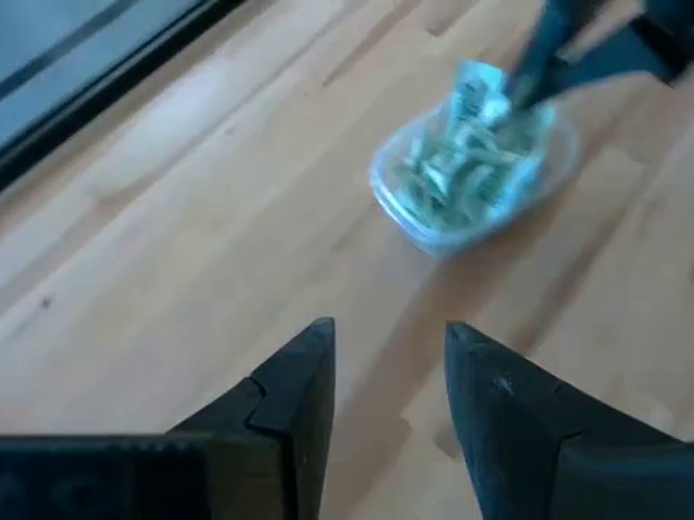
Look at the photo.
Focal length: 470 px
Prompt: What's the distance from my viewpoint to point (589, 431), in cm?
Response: 5.9

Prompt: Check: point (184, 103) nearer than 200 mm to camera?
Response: No

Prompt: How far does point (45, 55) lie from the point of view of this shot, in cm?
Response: 175.6

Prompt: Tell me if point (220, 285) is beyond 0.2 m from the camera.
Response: Yes

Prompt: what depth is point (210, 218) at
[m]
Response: 0.372

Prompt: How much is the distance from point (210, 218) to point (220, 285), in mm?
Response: 58

